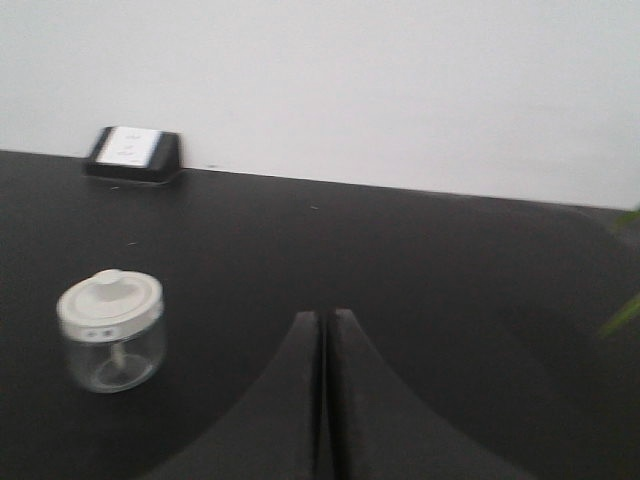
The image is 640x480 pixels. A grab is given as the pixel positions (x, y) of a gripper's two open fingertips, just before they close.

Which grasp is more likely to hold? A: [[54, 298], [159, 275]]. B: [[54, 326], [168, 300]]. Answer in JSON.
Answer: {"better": "B", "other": "slips"}

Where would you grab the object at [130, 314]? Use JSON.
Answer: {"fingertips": [[54, 319], [166, 296]]}

